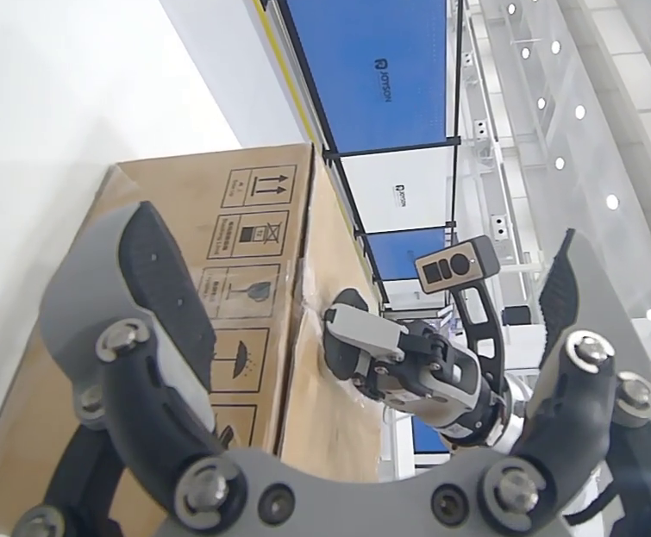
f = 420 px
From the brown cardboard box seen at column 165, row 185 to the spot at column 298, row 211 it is 100 mm.
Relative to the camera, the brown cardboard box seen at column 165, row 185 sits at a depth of 281 mm.
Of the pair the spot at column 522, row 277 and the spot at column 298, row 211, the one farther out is the spot at column 522, row 277.
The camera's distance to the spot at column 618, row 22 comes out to 6335 mm.
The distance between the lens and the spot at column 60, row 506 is 76 mm.
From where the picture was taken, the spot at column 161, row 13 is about 379 mm away.
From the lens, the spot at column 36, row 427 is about 239 mm away.
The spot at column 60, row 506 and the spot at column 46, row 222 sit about 249 mm from each other.
